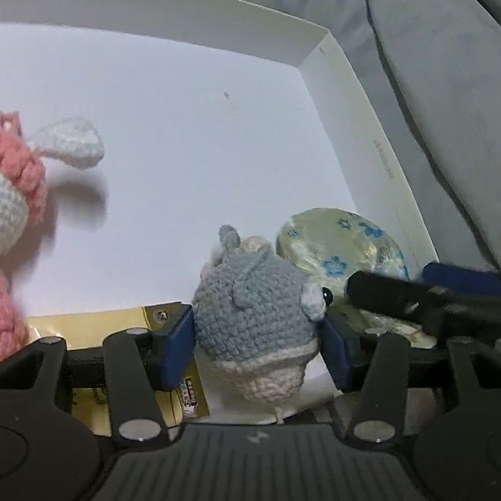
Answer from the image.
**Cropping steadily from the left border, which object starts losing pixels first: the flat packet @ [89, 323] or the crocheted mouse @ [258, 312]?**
the flat packet

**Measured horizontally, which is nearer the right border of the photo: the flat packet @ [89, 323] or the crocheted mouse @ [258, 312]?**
the crocheted mouse

